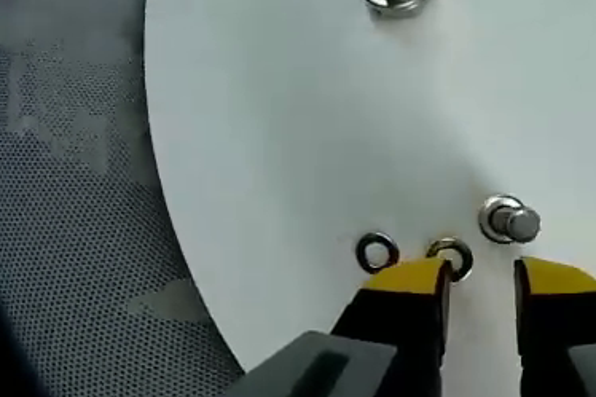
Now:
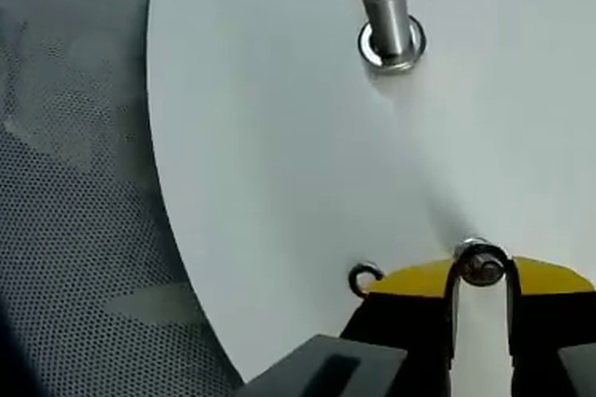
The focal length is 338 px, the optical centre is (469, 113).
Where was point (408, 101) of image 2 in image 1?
[417, 44]
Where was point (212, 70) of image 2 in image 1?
[208, 38]
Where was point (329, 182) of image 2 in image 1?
[330, 141]
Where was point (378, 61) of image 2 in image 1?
[382, 1]
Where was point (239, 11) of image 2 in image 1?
out of view
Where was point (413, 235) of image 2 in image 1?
[428, 196]
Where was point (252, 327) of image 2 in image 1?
[250, 313]
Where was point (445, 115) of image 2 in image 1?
[460, 58]
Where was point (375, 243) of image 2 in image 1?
[383, 208]
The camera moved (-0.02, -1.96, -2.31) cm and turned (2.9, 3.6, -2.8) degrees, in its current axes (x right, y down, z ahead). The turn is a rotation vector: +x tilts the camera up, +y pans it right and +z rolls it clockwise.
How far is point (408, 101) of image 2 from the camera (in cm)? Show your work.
Match in image 1: (417, 44)
Lens distortion: small
Without the rotation = (417, 44) rotated by (-2.9, -3.6, 2.8) degrees = (399, 58)
Parallax in y = 58 - 101 = -43 px
Pixels from centre = 58 - 113 = -55 px
Depth = (focal length * move down - pixels from centre * move ahead) / parallax = (338 * (-1.96) - (-55) * (-2.31)) / (-43) = (-662.48 - 127.05) / (-43) = -789.53 / (-43) = 18.4 cm
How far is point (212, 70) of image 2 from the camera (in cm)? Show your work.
Match in image 1: (208, 38)
Lens distortion: too large to triangulate
Depth by eye: about 18.1 cm
